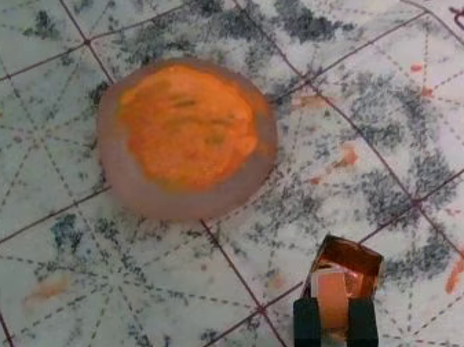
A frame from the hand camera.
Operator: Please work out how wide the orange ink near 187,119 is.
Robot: Looks like 70 millimetres.
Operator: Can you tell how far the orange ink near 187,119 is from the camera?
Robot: Somewhere near 294 millimetres.
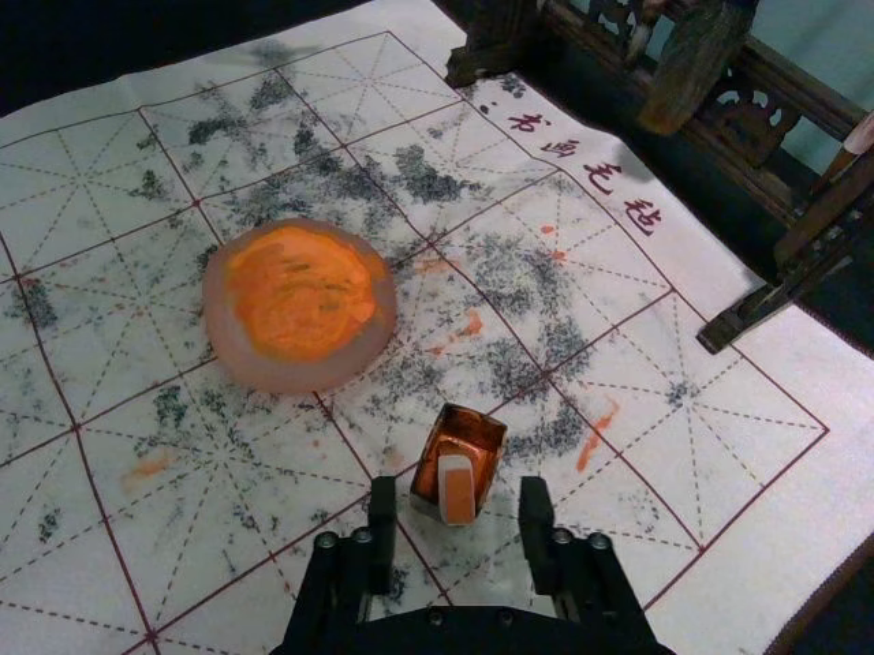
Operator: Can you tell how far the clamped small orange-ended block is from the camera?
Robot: Somewhere near 161 millimetres.
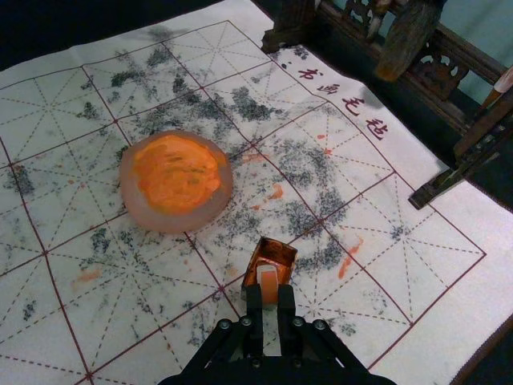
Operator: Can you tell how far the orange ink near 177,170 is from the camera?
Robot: Somewhere near 271 millimetres.
